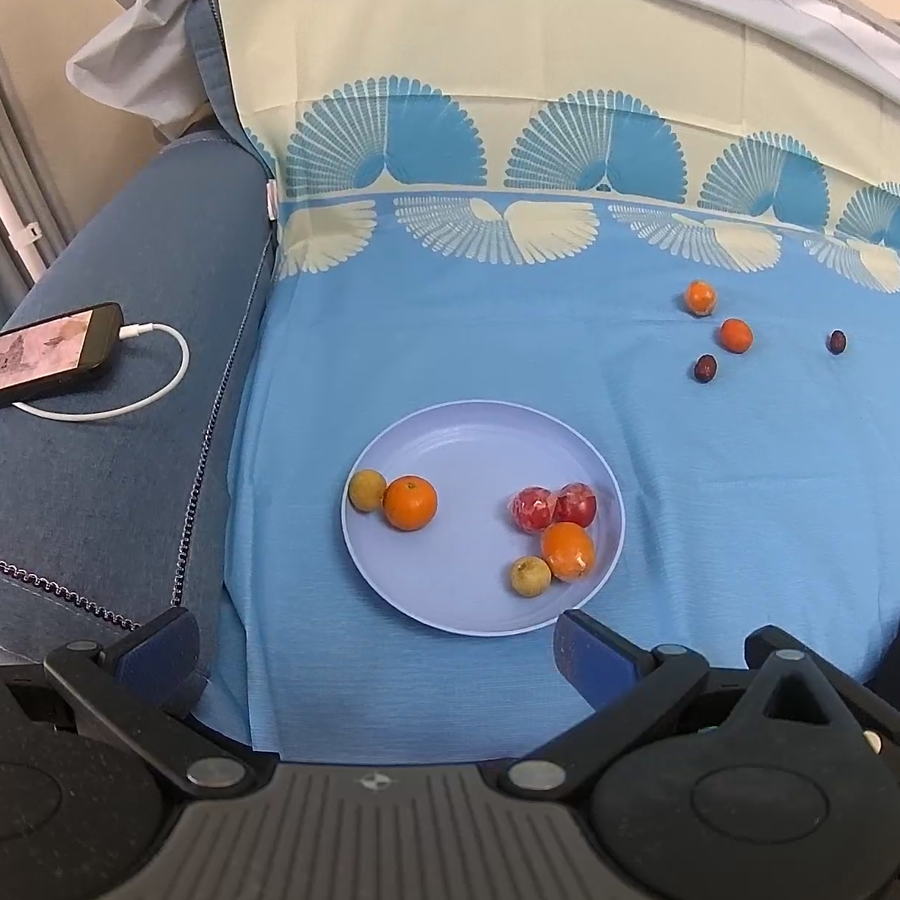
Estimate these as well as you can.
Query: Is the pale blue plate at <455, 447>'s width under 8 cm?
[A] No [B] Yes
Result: A
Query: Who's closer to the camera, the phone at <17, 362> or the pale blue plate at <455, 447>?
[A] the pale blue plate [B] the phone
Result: B
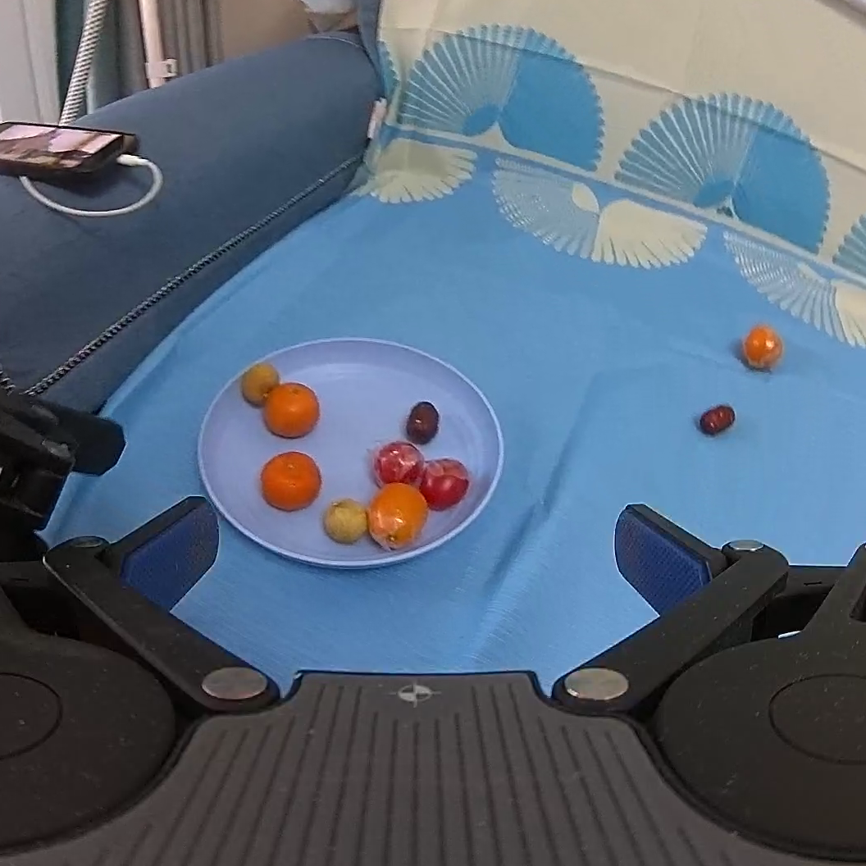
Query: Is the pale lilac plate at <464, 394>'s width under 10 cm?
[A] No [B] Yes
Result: A
